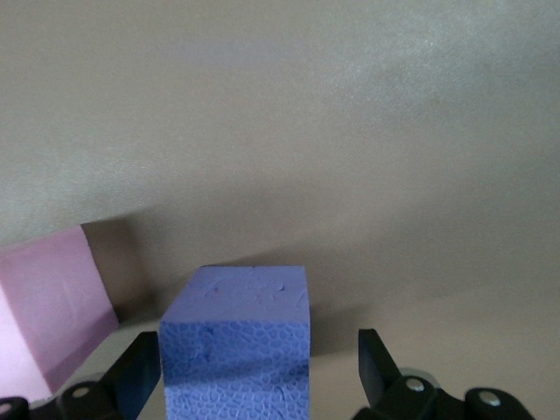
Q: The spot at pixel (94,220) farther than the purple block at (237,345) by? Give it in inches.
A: 2 in.
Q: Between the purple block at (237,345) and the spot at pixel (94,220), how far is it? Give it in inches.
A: 4 in.
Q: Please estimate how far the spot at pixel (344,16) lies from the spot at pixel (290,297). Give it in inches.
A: 5 in.
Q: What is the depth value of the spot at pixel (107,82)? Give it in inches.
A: 7 in.
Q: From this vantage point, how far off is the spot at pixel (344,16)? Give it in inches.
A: 6 in.
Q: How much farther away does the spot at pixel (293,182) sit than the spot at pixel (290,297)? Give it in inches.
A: 1 in.
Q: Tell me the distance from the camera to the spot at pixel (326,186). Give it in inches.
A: 7 in.
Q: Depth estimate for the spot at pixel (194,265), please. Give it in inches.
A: 7 in.
